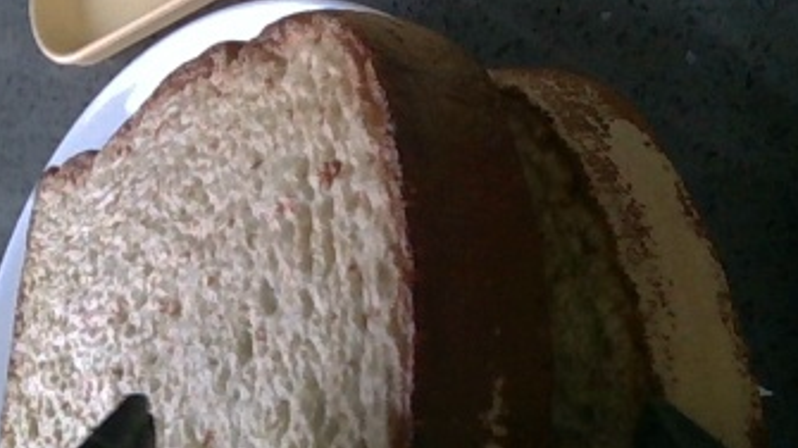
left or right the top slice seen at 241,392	left
